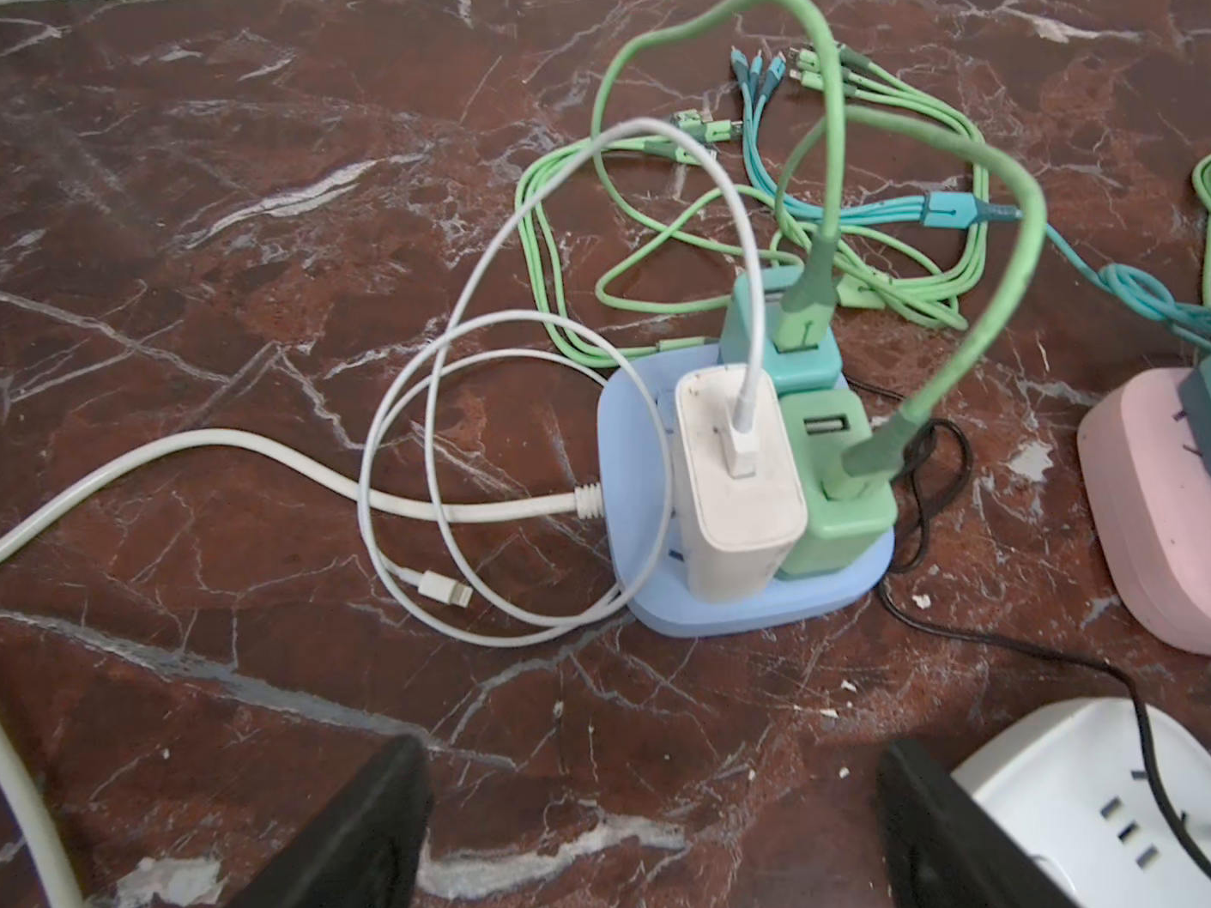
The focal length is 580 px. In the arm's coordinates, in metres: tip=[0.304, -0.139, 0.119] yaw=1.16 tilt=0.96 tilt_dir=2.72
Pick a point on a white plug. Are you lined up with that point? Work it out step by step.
White plug: at (731, 490)
Where the gripper would land if lowered vertically: (643, 774)
Error right in the image ≈ 0.020 m
Error up in the image ≈ 0.056 m
Image right, in the arm's axes = (cos(yaw), sin(yaw)) = (cos(1.16), sin(1.16)) = (0.399, 0.917)
Image up, in the arm's axes = (-sin(yaw), cos(yaw)) = (-0.917, 0.399)
Move = error right × image right + error up × image up = 0.020 × (0.399, 0.917) + 0.056 × (-0.917, 0.399) = (-0.043, 0.041) m
Goal = tip + move = (0.304, -0.139) + (-0.043, 0.041) = (0.261, -0.098) m
Distance to move = √((-0.043)² + 0.041²) = 0.059 m
Lined up (within 0.02 m)? 0.059 ≥ 0.02, so no
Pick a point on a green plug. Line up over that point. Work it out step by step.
Green plug: at (840, 500)
Where the gripper would land if lowered vertically: (643, 774)
Error right in the image ≈ 0.051 m
Error up in the image ≈ 0.058 m
Image right, in the arm's axes = (cos(yaw), sin(yaw)) = (cos(1.16), sin(1.16)) = (0.399, 0.917)
Image up, in the arm's axes = (-sin(yaw), cos(yaw)) = (-0.917, 0.399)
Move = error right × image right + error up × image up = 0.051 × (0.399, 0.917) + 0.058 × (-0.917, 0.399) = (-0.033, 0.070) m
Goal = tip + move = (0.304, -0.139) + (-0.033, 0.070) = (0.271, -0.069) m
Distance to move = √((-0.033)² + 0.070²) = 0.077 m
Lined up already (within 0.02 m)? 0.077 ≥ 0.02, so no
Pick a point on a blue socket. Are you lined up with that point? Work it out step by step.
Blue socket: at (723, 611)
Where the gripper would land if lowered vertically: (643, 774)
Error right in the image ≈ 0.026 m
Error up in the image ≈ 0.043 m
Image right, in the arm's axes = (cos(yaw), sin(yaw)) = (cos(1.16), sin(1.16)) = (0.399, 0.917)
Image up, in the arm's axes = (-sin(yaw), cos(yaw)) = (-0.917, 0.399)
Move = error right × image right + error up × image up = 0.026 × (0.399, 0.917) + 0.043 × (-0.917, 0.399) = (-0.029, 0.041) m
Goal = tip + move = (0.304, -0.139) + (-0.029, 0.041) = (0.275, -0.098) m
Distance to move = √((-0.029)² + 0.041²) = 0.050 m
Lined up (within 0.02 m)? 0.050 ≥ 0.02, so no
